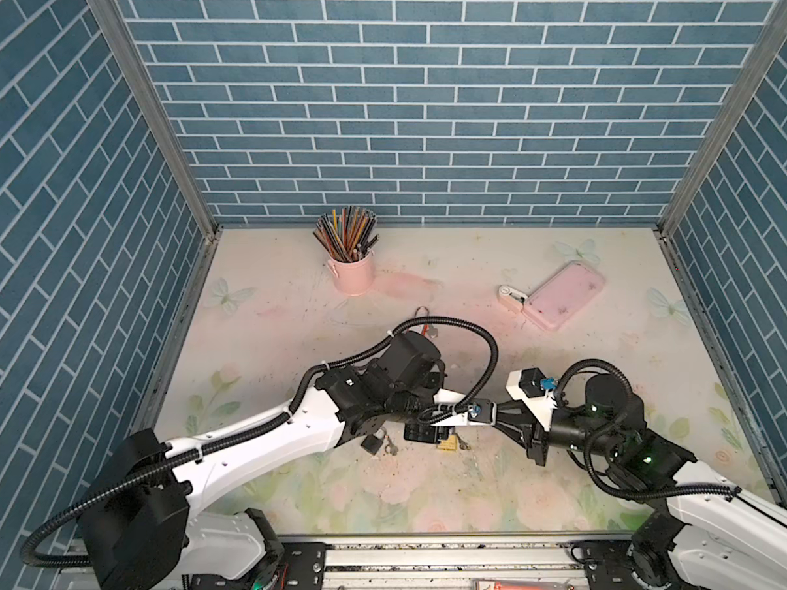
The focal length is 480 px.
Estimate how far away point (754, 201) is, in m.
0.96
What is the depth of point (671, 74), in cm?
96.1
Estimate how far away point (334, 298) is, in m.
1.10
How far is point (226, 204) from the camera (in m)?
1.22
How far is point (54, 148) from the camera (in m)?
0.74
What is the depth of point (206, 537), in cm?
52.2
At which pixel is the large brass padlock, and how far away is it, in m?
(453, 442), 0.885 m
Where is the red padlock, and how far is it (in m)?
(428, 330), 1.038 m
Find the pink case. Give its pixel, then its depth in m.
(560, 299), 1.082 m
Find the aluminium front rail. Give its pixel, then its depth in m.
(347, 571), 0.764 m
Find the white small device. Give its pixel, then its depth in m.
(504, 290), 1.080 m
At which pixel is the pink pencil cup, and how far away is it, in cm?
(352, 278), 104.3 cm
